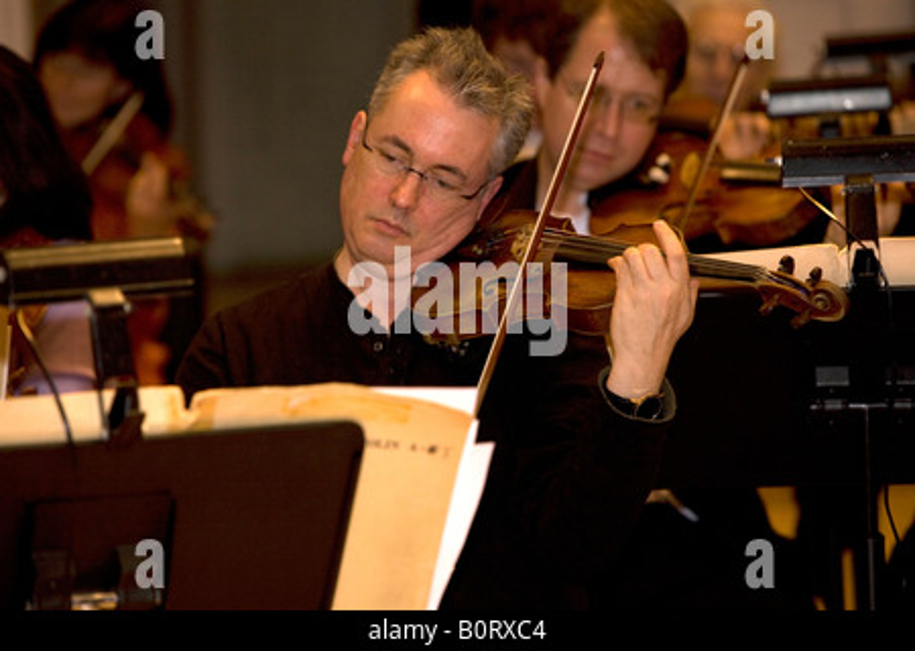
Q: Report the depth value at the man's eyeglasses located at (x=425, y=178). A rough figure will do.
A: 2.4 m
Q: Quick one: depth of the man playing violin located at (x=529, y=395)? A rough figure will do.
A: 2.4 m
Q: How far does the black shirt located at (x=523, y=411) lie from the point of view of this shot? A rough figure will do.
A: 2.4 m
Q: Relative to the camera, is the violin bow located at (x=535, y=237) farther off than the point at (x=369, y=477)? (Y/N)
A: Y
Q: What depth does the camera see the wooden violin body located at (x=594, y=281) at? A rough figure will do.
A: 2.3 m
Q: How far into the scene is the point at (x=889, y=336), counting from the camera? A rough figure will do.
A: 2.3 m
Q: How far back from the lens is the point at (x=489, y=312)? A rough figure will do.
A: 2.3 m
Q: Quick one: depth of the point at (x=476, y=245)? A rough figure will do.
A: 2.4 m
